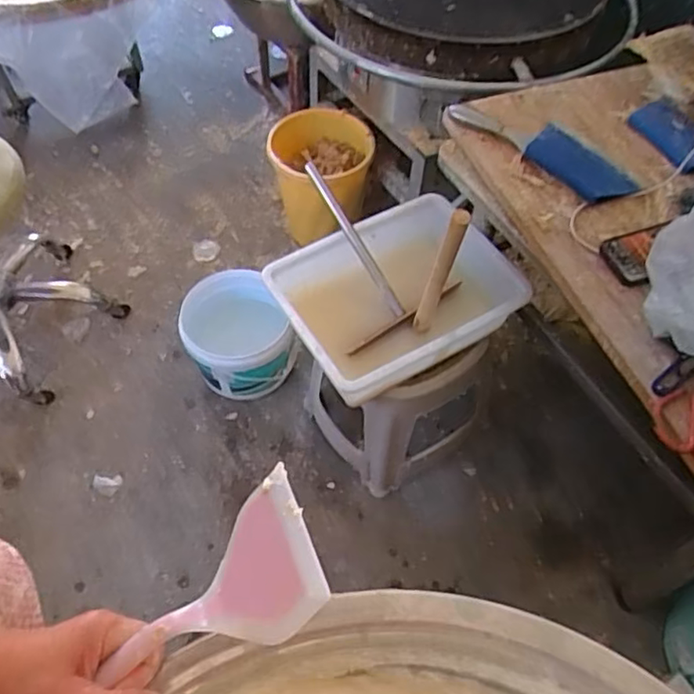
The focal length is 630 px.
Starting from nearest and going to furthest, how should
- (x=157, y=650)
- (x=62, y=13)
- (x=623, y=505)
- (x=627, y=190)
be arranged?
(x=157, y=650) < (x=627, y=190) < (x=623, y=505) < (x=62, y=13)

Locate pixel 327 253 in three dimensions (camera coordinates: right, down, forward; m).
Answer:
(-0.032, -0.154, 1.028)

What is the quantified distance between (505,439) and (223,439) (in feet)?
1.91

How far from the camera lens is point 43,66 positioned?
154.4 cm

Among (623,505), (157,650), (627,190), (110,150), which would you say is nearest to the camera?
(157,650)

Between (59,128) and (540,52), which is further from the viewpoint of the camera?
(59,128)

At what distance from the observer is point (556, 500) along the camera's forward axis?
1195mm

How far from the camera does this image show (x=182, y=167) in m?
1.71

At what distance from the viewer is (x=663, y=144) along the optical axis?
3.014 feet

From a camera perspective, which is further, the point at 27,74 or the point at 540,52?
the point at 27,74

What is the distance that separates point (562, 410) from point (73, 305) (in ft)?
3.66

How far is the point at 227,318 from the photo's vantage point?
4.155 ft

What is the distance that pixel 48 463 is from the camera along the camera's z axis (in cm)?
126.8

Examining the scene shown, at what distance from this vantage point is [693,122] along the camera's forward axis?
93.0cm

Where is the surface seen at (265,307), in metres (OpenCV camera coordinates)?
(-0.167, -0.082, 1.291)

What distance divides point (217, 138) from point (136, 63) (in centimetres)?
36.6

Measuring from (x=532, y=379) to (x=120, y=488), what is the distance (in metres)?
0.87

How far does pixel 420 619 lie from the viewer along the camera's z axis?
0.42 meters

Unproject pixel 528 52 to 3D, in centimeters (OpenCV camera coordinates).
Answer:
(29.9, -48.7, 103.4)

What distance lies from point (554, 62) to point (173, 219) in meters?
1.01

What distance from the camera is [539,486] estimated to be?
1211 millimetres

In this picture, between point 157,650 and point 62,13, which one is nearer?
point 157,650

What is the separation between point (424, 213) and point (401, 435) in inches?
14.91
